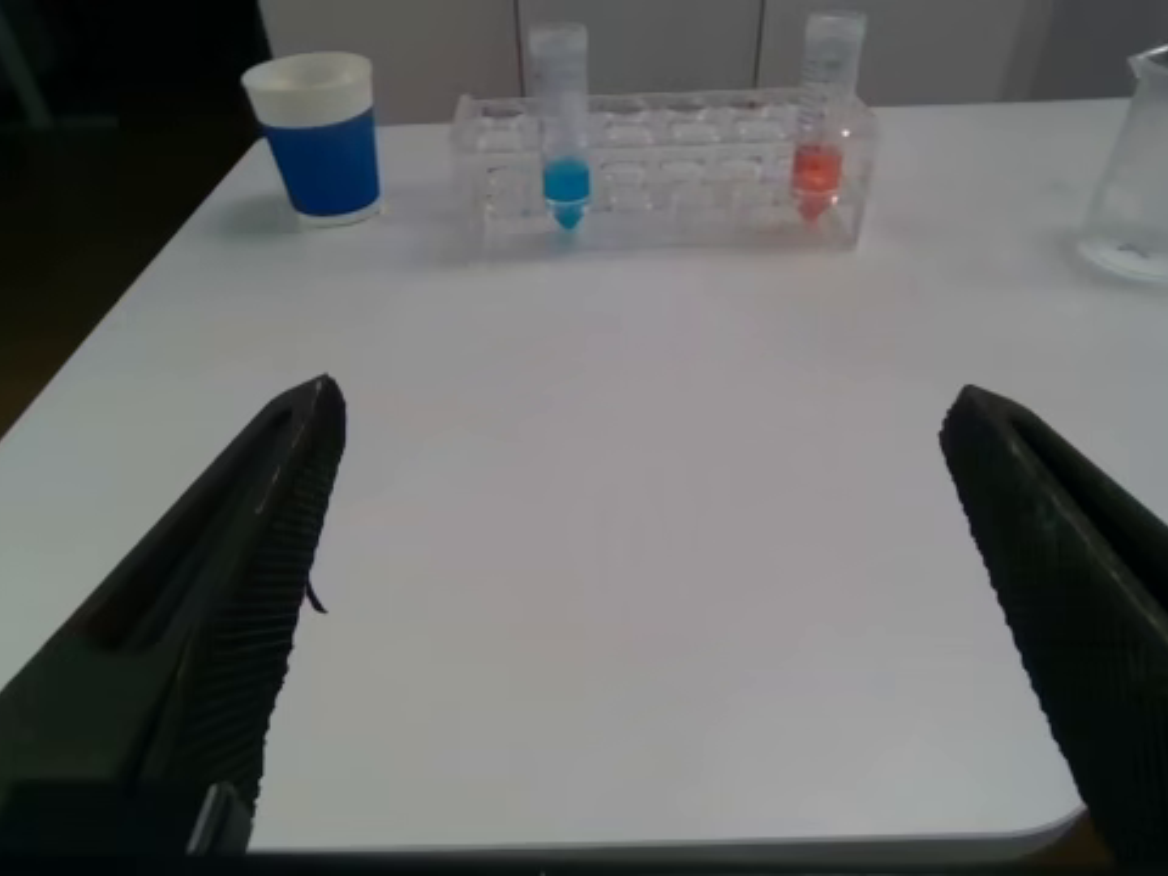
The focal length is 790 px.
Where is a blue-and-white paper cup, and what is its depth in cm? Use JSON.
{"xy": [337, 159], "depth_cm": 48.6}
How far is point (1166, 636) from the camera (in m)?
0.070
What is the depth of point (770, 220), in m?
0.472
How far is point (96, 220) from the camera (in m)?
2.368
